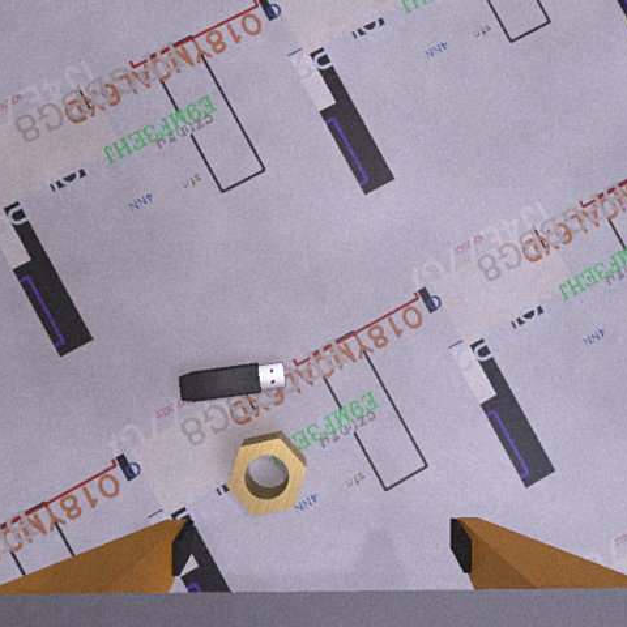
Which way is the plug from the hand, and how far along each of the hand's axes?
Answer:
Left: 0.044 metres, up: 0.036 metres and forward: 0.080 metres
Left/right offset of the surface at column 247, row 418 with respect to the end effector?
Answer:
Left: 0.037 metres
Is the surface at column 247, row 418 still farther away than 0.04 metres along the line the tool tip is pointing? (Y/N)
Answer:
Y
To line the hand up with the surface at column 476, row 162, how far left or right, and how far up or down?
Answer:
Right: 0.079 metres and up: 0.147 metres
